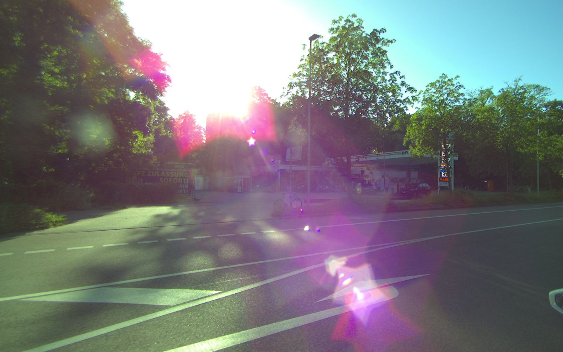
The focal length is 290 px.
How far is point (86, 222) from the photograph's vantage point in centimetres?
1028

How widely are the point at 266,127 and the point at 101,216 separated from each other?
51.3m

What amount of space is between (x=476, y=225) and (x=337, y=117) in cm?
768

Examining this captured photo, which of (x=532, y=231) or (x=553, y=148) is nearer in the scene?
(x=532, y=231)

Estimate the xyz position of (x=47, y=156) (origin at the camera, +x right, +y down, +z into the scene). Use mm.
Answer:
(-13021, -1124, 15912)

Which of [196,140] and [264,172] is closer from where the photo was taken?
[264,172]

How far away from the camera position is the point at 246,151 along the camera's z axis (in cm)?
6009

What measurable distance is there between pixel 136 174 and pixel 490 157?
31466 mm

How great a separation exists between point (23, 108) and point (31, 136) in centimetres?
143

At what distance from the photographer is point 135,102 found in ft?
66.1

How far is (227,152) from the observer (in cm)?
5413

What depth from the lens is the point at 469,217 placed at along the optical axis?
1238 cm

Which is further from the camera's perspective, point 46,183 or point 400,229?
point 46,183

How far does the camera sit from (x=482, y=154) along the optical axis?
2568 centimetres

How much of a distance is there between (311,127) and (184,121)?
132 feet

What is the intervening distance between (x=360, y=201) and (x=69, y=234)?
506 inches

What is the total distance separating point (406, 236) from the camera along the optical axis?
7.84 m

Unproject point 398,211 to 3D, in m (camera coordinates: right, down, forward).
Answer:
(6.03, 1.69, 15.10)

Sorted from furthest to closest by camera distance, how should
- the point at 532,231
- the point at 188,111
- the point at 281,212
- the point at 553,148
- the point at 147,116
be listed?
the point at 188,111
the point at 553,148
the point at 147,116
the point at 281,212
the point at 532,231

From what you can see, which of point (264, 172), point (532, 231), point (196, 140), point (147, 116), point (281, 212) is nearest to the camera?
point (532, 231)

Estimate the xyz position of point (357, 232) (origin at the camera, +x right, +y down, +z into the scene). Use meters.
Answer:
(2.17, 1.54, 8.47)

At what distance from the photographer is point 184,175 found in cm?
2647

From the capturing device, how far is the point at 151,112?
20.8m
